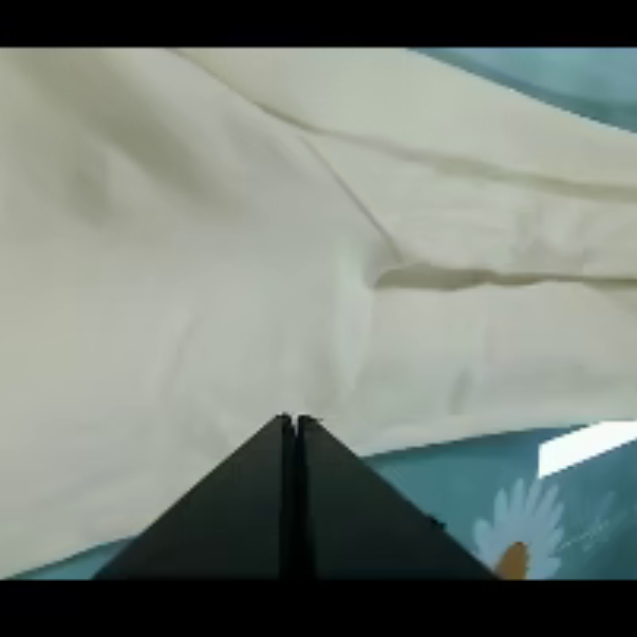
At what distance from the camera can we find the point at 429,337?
1.186 ft

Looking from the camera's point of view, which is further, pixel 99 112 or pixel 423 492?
pixel 423 492

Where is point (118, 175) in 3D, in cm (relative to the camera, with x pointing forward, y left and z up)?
(23.9, 6.3, 4.5)

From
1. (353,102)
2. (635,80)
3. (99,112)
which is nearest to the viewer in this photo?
(99,112)

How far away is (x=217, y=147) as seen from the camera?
0.860 ft

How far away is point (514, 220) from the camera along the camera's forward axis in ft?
1.288

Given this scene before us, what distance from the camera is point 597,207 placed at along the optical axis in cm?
44.6

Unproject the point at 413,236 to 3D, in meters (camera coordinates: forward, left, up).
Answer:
(0.341, -0.042, 0.037)

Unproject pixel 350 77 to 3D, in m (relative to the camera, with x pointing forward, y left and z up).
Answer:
(0.298, -0.012, 0.094)

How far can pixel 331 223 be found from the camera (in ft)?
1.001

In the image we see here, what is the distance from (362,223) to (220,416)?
0.100 m

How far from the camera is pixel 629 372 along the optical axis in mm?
502

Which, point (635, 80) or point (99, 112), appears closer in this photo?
point (99, 112)

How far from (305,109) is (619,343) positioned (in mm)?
297

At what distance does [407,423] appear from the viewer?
36.1 cm

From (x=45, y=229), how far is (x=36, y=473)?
0.250 feet

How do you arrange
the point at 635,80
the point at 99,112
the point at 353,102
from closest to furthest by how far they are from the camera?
the point at 99,112, the point at 353,102, the point at 635,80

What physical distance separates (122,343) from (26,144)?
0.069 metres

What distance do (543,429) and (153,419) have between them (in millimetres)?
268

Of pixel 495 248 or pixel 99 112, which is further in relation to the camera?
pixel 495 248

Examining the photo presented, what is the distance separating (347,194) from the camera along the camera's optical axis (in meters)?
0.308

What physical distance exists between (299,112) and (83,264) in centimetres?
10.1

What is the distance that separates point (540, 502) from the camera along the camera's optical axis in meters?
0.461
